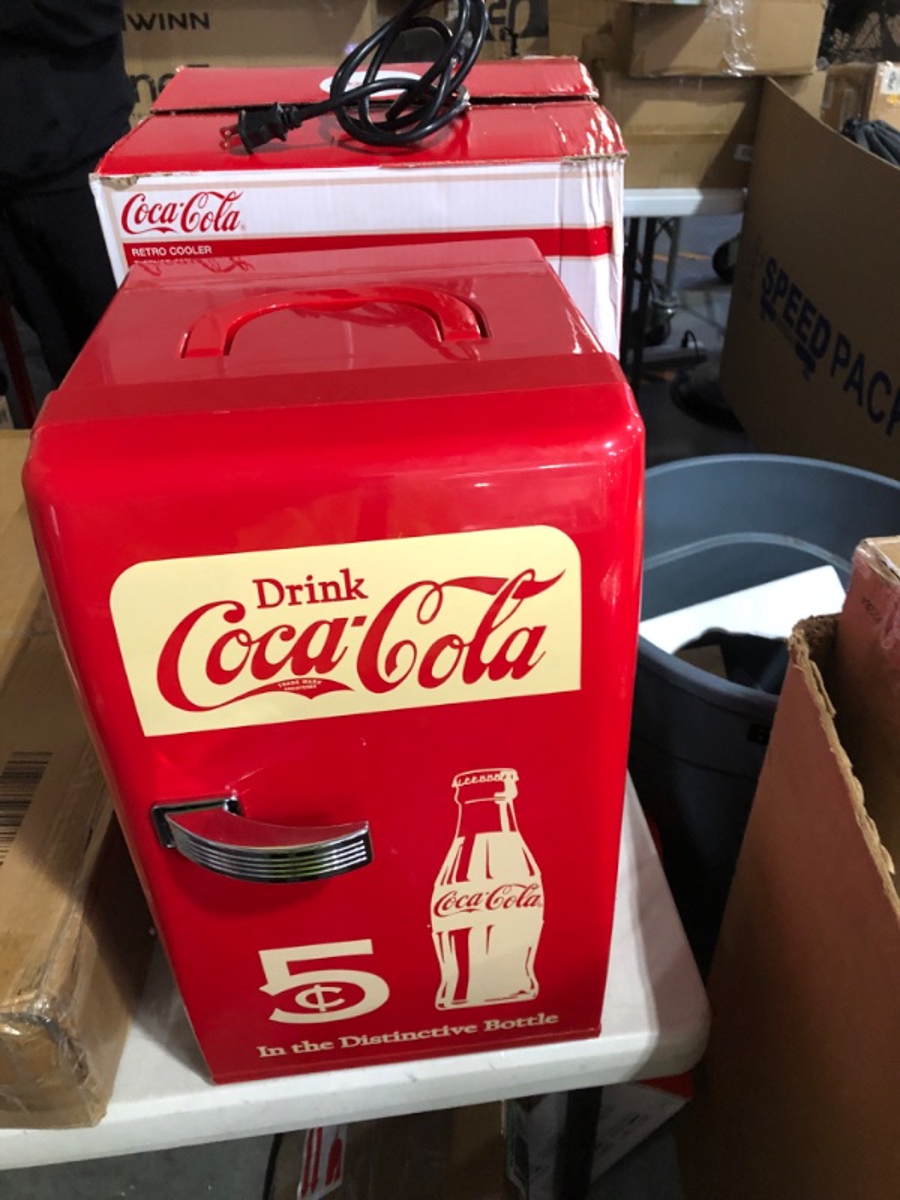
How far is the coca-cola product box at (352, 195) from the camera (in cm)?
62.4
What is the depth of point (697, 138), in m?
1.514
